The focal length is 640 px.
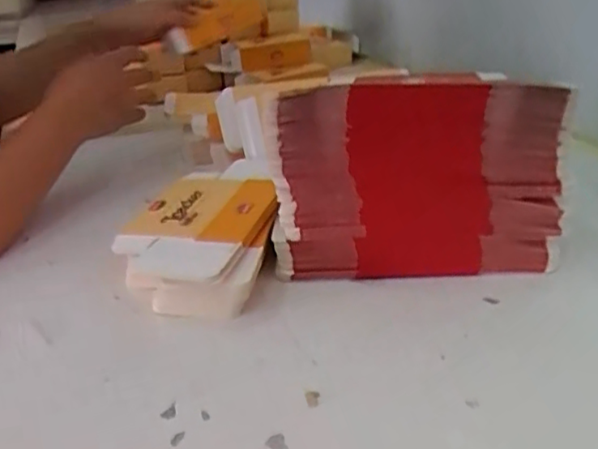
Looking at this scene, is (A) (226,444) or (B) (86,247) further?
(B) (86,247)

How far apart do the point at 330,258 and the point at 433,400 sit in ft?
0.523

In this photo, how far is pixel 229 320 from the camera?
0.474 m

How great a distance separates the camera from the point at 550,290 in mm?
493

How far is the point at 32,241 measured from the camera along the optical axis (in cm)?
59.9

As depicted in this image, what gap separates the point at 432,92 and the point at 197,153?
42.6 centimetres

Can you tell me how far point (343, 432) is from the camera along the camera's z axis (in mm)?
374

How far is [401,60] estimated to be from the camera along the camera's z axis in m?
1.282

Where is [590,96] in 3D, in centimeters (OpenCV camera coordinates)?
(41.1, -18.0, 90.1)

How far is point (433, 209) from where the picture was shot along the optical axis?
0.503m

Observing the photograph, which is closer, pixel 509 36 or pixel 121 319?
pixel 121 319

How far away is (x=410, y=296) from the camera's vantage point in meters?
0.486

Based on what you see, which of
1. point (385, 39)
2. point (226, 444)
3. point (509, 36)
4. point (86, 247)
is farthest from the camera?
point (385, 39)

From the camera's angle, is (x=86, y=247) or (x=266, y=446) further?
(x=86, y=247)

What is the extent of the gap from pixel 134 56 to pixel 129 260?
31.2 cm

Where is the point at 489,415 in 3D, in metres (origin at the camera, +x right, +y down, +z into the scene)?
(0.113, 0.113, 0.380)

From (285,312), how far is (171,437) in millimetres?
145

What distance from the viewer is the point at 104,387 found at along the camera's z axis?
41.9 cm

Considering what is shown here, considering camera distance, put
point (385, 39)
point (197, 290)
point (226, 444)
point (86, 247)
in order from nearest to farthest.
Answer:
1. point (226, 444)
2. point (197, 290)
3. point (86, 247)
4. point (385, 39)

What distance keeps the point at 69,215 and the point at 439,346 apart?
0.400m

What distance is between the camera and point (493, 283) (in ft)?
1.650

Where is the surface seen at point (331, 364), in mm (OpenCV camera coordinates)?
(22, 93, 427)

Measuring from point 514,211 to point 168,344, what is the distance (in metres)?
0.278
